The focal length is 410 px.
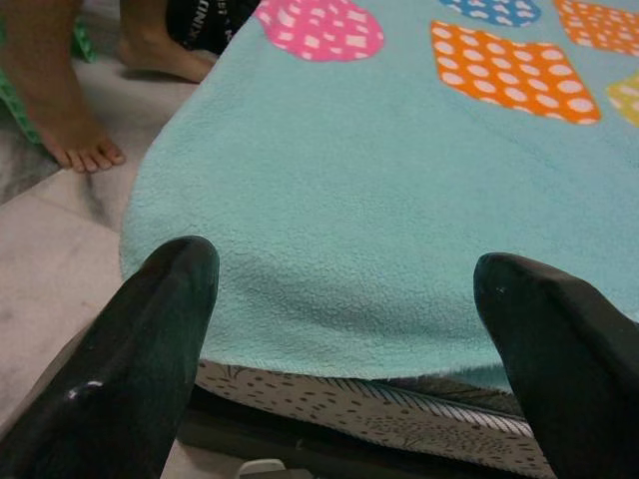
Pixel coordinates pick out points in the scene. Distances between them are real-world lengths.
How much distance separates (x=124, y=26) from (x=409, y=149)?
0.813m

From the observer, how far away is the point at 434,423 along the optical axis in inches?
10.26

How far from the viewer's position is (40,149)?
78.9 centimetres

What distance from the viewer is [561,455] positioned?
70 millimetres

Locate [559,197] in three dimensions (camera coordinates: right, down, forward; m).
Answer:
(0.153, -0.026, 0.265)

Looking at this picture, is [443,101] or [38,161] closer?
[443,101]

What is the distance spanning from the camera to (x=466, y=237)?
0.229m

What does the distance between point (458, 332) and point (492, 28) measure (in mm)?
362

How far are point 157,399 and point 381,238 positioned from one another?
163 mm

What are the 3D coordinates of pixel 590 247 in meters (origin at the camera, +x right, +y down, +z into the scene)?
(0.158, 0.006, 0.241)

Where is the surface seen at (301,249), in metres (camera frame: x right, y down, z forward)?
(-0.012, 0.006, 0.203)

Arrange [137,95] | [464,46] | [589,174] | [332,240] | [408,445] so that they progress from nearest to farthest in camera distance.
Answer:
[332,240]
[589,174]
[408,445]
[464,46]
[137,95]

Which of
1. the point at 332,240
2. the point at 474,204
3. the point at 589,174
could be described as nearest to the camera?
the point at 332,240

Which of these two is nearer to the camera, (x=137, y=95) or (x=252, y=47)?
(x=252, y=47)

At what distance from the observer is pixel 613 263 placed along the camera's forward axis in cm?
23.6

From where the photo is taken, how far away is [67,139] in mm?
727

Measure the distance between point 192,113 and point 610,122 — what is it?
1.094ft

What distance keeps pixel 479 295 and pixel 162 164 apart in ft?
0.595

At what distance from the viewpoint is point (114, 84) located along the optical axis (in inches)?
35.34

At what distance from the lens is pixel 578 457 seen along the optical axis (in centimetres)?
6.5

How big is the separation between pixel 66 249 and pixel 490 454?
68.3 cm

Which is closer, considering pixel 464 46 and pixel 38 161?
pixel 464 46

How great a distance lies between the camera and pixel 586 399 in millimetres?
63
